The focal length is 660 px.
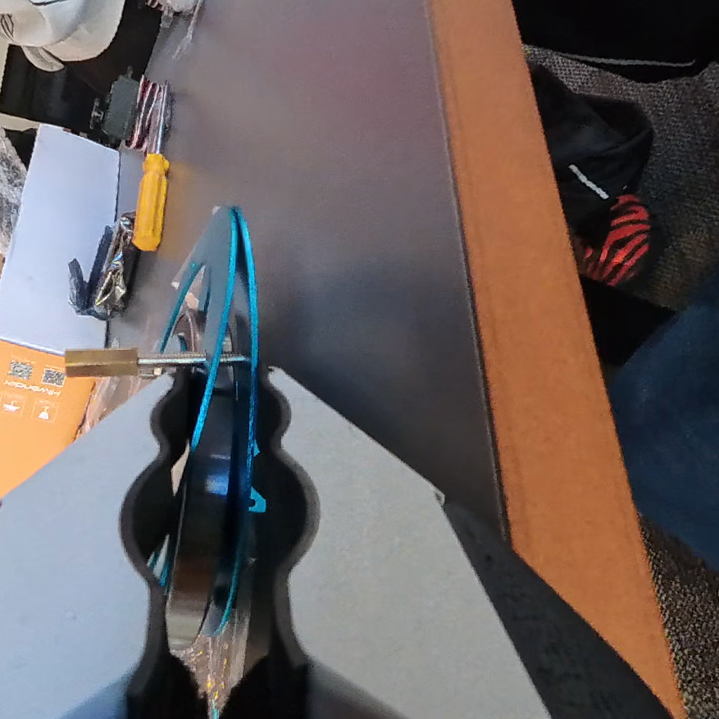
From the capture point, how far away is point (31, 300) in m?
0.481

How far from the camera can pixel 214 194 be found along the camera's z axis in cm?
31.6

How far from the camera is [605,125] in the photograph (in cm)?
105.2

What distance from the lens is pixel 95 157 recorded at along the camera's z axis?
677 mm

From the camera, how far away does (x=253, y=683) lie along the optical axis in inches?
6.21

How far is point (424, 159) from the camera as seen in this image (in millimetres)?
163

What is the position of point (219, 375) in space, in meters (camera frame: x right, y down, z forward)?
(-0.033, 0.004, 0.146)

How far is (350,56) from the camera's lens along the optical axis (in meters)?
0.216

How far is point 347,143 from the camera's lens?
0.203 metres

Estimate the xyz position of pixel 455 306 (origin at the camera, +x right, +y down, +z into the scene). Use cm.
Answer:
(1.7, -0.9, 13.8)

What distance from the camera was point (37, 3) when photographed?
1.800 ft
